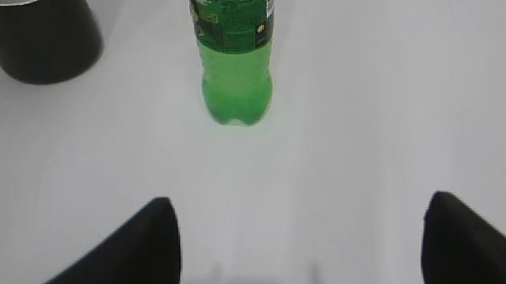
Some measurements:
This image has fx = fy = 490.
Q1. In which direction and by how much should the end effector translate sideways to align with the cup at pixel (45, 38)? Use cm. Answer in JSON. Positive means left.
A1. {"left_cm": 20.0}

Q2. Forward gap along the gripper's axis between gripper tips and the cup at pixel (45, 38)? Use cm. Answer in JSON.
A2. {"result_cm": 29.2}

